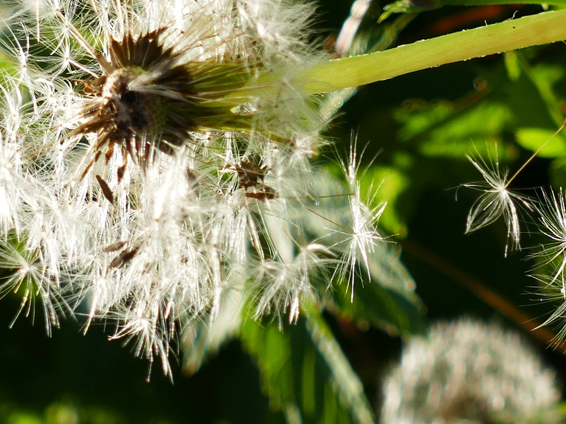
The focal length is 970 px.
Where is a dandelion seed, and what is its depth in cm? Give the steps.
Location: (360, 223)
Edges: (353, 297), (355, 144)
Size in pixels = √((355 − 353)² + (297 − 144)²) = 153 px
Real size ≈ 1.4 cm
Distance = focal length × real size / size in pixels = 970 × 1.4 / 153 = 8.9 cm
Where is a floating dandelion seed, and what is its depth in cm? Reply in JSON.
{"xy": [561, 240], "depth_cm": 8.5}
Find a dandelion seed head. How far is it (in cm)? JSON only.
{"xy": [154, 127], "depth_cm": 8.4}
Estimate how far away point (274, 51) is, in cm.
8.5
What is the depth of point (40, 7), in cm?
9.4
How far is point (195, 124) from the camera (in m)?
0.08
